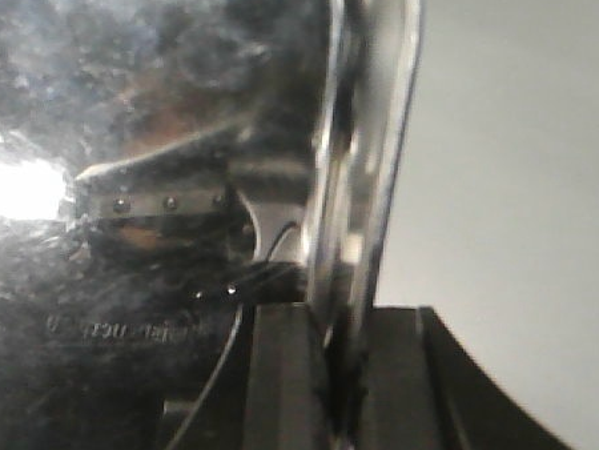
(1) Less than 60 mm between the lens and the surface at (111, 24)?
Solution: No.
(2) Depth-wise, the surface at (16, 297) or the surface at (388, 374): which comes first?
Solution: The surface at (388, 374).
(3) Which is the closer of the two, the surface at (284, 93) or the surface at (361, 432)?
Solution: The surface at (361, 432).
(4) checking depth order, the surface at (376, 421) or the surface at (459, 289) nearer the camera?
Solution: The surface at (376, 421).
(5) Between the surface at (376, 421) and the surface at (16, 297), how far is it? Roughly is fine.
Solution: 101 mm.
